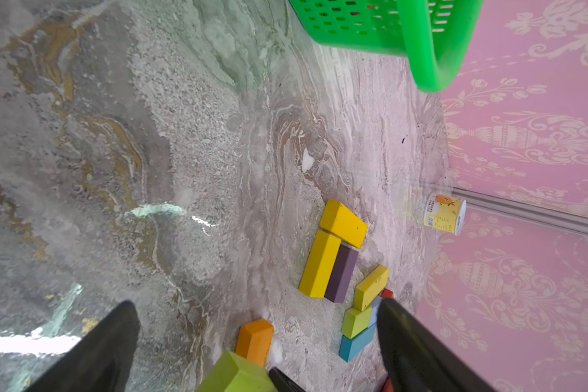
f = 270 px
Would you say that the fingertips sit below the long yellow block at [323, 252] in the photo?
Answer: Yep
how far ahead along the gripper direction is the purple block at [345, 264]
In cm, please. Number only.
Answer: 16.4
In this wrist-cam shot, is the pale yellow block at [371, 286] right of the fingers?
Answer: Yep
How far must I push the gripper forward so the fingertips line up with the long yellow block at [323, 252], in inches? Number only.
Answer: 5.5
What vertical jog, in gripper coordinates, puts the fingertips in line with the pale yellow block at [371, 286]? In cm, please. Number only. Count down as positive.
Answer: 23.8
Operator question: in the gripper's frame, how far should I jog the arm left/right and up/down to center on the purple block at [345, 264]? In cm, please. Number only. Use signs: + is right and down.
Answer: [10.1, 15.4]
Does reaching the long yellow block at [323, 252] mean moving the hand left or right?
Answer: right
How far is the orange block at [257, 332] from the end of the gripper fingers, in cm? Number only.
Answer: 13.9
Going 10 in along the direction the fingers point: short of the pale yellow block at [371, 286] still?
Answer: Nope
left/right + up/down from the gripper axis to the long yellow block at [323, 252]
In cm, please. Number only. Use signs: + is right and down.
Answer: [6.6, 11.1]
